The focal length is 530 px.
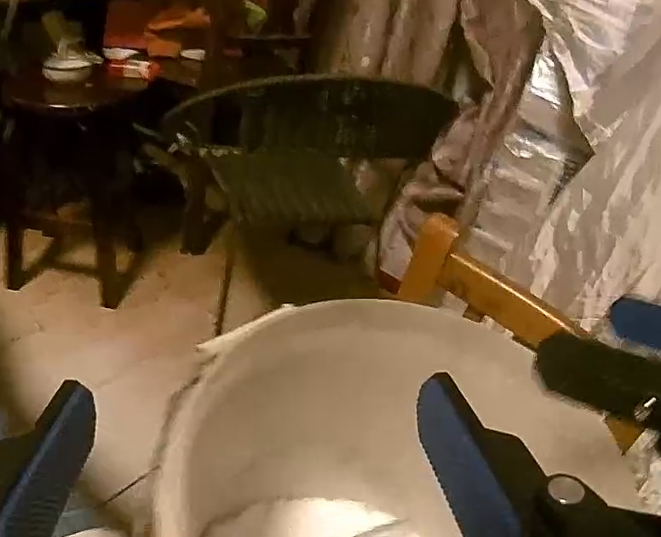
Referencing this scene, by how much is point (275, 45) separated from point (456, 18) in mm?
401

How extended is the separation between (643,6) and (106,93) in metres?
0.838

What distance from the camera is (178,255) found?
118.7cm

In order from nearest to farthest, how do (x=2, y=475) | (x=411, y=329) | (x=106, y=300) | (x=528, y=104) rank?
(x=2, y=475) → (x=411, y=329) → (x=528, y=104) → (x=106, y=300)

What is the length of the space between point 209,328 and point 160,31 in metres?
0.657

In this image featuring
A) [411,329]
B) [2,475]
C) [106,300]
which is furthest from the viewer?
[106,300]

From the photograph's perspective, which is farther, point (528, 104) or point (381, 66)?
point (381, 66)

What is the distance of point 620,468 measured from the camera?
0.294 metres

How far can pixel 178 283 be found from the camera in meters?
1.107

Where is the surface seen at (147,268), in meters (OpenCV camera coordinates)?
(-0.404, 0.001, 1.115)

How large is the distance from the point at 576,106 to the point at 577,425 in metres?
0.406

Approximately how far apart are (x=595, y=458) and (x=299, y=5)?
105.7cm

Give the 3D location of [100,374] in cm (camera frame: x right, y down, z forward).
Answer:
(-40.2, 19.1, 84.9)

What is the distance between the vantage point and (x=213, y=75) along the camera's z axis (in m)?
0.996

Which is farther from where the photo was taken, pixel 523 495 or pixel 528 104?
pixel 528 104

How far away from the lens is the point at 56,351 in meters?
0.858

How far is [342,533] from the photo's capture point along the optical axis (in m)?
0.392

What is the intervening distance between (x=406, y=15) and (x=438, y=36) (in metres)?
0.075

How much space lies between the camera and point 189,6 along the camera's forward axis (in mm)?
1007

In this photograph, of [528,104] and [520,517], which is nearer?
[520,517]

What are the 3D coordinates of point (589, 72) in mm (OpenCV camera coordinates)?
(341, -245, 582)

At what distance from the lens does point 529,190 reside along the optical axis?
707 mm

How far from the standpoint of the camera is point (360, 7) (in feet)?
3.249
